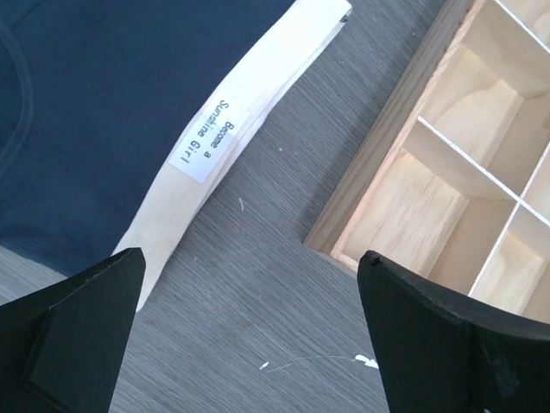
depth of the small white label @ (208,142) (metres) = 0.25
depth to the wide cream waistband @ (238,129) (metres) = 0.26
point (373,123) distance from lens (metres) = 0.30
point (155,157) camera range (metres) = 0.25
point (22,136) farther than point (426,364) by (metres) = 0.13
point (335,132) distance from viewpoint (metres) = 0.29
